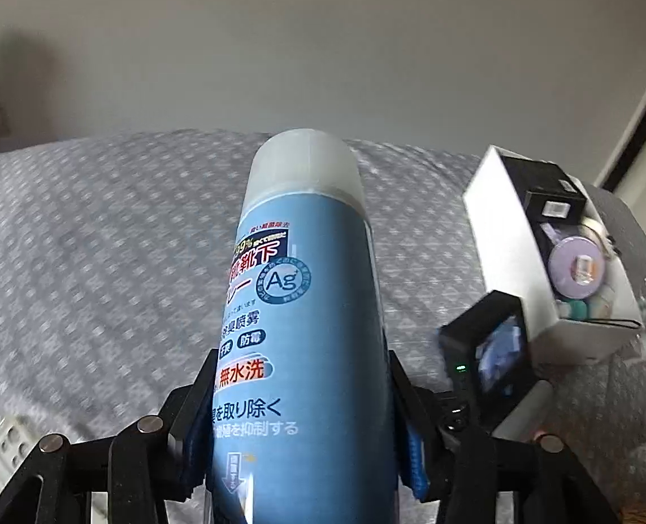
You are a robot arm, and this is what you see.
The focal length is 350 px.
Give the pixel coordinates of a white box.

<500, 243>

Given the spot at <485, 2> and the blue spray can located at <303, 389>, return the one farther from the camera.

Of the spot at <485, 2> and the blue spray can located at <303, 389>, the one with the larger depth is the spot at <485, 2>.

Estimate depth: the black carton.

The estimated depth of the black carton from the camera is 15 inches.

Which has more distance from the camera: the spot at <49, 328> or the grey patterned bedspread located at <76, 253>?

For the grey patterned bedspread located at <76, 253> versus the spot at <49, 328>, the deeper object is the grey patterned bedspread located at <76, 253>.

